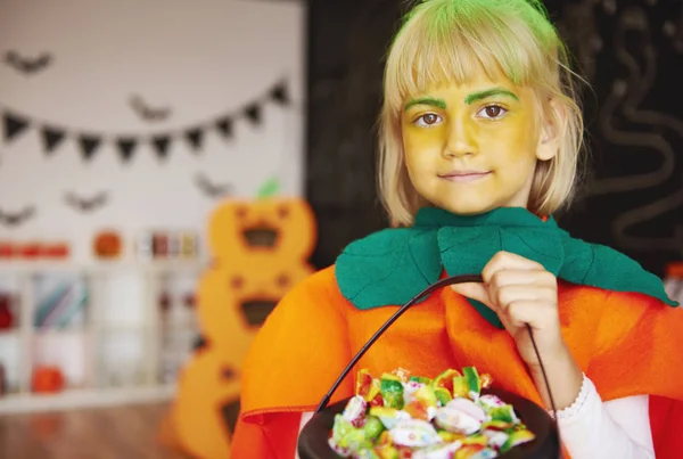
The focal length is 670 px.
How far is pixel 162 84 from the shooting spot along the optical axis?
4336 mm

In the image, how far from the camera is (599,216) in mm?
1771

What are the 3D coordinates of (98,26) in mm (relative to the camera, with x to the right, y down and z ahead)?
(-1512, -1261, 4195)

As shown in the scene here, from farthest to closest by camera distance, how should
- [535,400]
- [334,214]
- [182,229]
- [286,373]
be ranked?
[182,229] > [334,214] > [286,373] > [535,400]

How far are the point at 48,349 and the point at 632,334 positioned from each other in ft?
13.7

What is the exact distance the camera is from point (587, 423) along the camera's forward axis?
645 mm

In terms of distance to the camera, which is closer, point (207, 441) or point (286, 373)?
point (286, 373)

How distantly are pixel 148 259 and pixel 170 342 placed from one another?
0.59 m

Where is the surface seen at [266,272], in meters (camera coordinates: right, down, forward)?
(-0.34, 0.20, 3.11)

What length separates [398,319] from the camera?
754mm

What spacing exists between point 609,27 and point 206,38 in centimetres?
325

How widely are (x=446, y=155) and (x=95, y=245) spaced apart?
3.82 meters

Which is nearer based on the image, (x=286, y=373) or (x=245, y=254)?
(x=286, y=373)

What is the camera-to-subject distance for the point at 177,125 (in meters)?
4.37

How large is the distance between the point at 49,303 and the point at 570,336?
396 cm

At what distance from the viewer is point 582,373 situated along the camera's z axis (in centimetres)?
66

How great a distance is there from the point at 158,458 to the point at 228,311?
2.41 ft

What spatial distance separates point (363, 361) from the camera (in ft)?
2.51

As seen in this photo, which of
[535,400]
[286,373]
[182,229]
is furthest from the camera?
[182,229]

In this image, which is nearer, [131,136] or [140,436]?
[140,436]

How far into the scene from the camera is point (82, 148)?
4.20 meters

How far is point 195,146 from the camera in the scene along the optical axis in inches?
173

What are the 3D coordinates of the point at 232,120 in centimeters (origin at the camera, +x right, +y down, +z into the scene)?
(-72, -73, 449)
